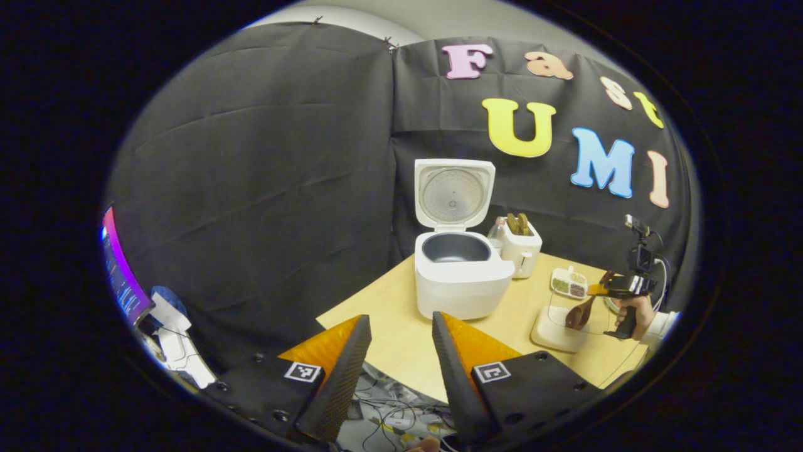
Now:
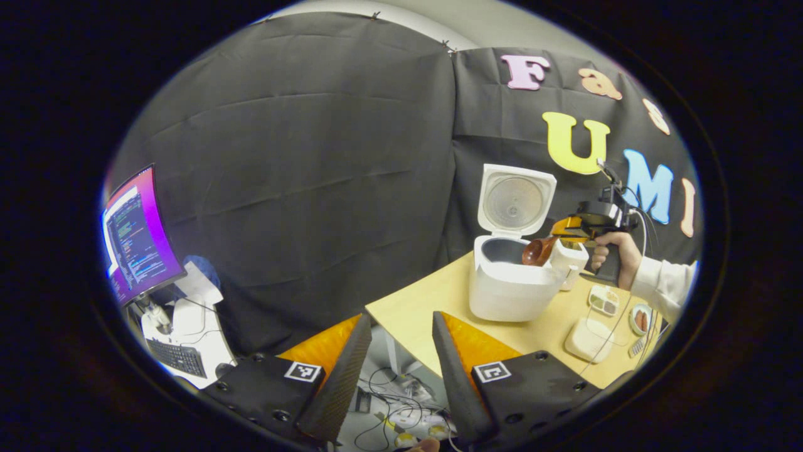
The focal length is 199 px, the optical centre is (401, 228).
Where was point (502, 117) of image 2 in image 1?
[440, 108]
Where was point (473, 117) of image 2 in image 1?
[412, 112]
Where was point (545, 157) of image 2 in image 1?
[487, 145]
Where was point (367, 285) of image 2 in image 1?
[320, 296]
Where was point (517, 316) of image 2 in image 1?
[471, 314]
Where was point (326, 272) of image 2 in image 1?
[279, 288]
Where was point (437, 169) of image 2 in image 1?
[376, 170]
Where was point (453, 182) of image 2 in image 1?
[395, 181]
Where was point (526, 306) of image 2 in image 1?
[477, 303]
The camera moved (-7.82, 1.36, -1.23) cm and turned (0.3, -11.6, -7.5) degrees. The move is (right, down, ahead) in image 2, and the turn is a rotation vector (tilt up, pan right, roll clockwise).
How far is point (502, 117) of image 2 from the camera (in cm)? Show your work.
In image 1: (440, 108)
Lens distortion: too large to triangulate
Depth ≈ 84.0 cm
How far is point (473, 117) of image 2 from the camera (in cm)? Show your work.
In image 1: (412, 112)
Lens distortion: too large to triangulate
Depth ≈ 95.9 cm
